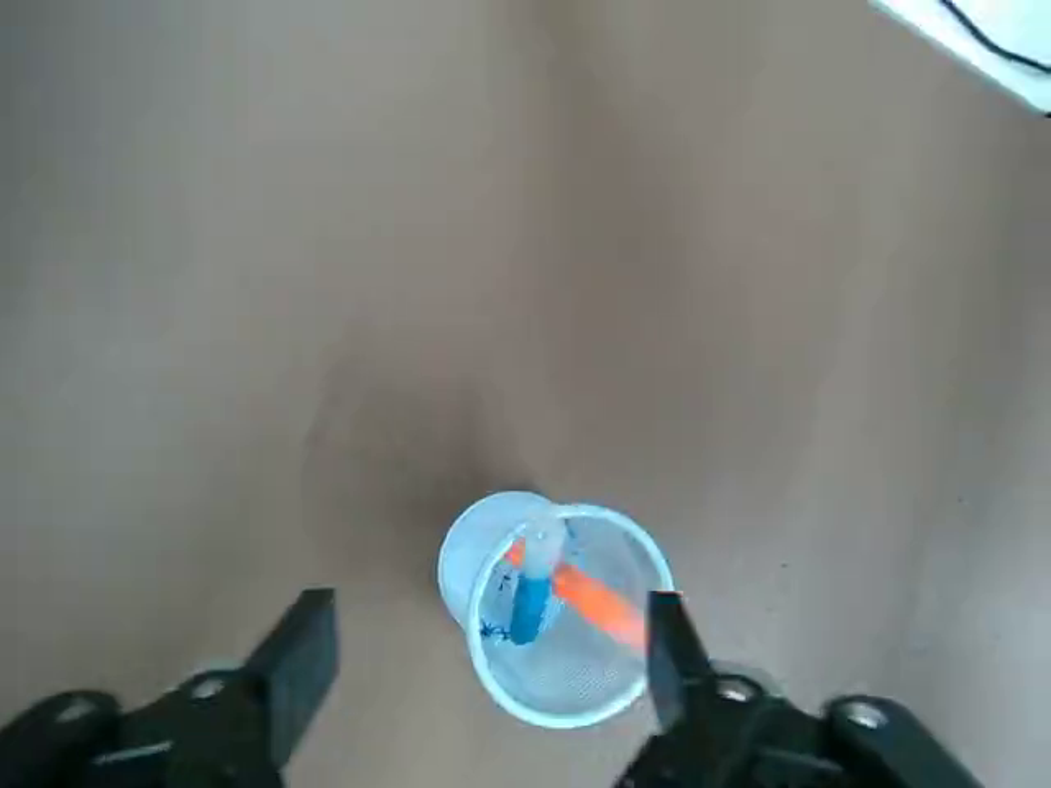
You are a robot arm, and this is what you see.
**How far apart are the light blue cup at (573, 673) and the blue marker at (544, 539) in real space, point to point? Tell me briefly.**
About 62 millimetres, straight-line.

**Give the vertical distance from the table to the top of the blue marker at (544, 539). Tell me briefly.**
It reaches 68 millimetres.

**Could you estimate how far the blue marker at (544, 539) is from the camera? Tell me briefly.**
About 292 millimetres from the camera.

